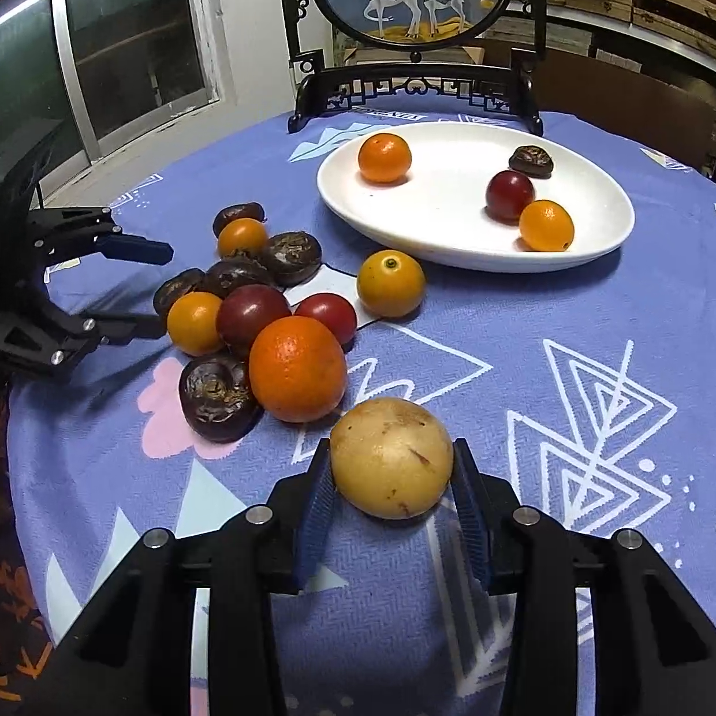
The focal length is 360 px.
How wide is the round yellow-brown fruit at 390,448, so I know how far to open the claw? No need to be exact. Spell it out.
thirty-nine millimetres
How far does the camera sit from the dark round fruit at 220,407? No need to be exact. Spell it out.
one hundred forty-four millimetres
